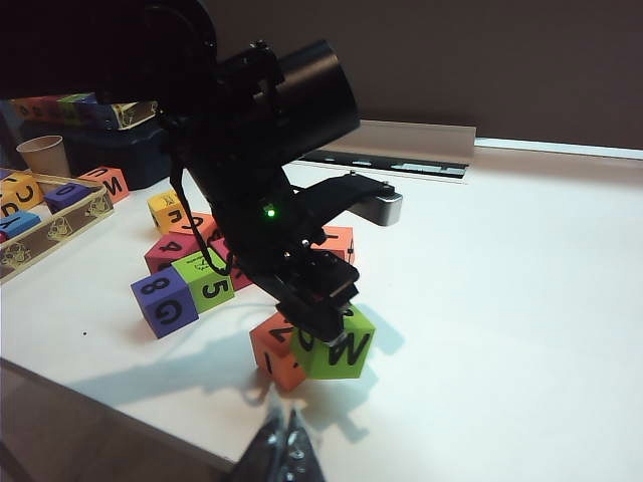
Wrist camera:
In this image, how far are the gripper's fingertips from the orange block at <271, 336>? Reply in plain English. -> It measures 345 millimetres.
Horizontal alignment with the lime green block at <343, 360> requires moving which way, left or right? Reply in plain English. -> Right, that's it.
How far does the lime green block at <343, 360> lie from the point of view of this shot? Reply in plain English. -> Close to 384 millimetres.
